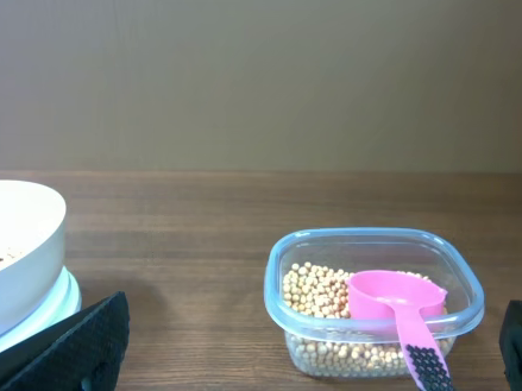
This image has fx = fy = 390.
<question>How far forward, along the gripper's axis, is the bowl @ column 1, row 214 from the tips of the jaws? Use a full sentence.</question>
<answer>The forward offset of the bowl @ column 1, row 214 from the gripper's fingertips along the gripper's axis is 22.0 cm.</answer>
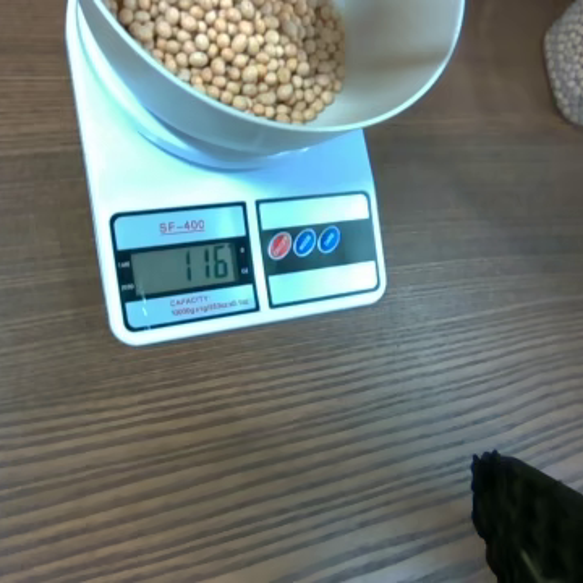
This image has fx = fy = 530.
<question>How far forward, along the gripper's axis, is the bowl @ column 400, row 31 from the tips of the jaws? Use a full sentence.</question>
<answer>The forward offset of the bowl @ column 400, row 31 from the gripper's fingertips along the gripper's axis is 20.5 cm.</answer>
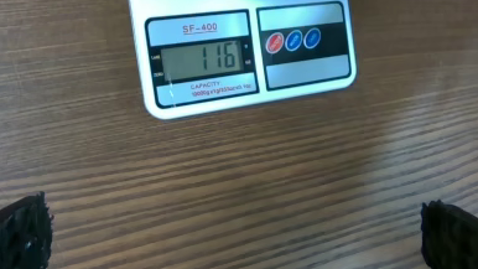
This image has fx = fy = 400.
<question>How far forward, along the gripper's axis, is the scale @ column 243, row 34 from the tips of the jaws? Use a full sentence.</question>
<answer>The forward offset of the scale @ column 243, row 34 from the gripper's fingertips along the gripper's axis is 17.9 cm.</answer>
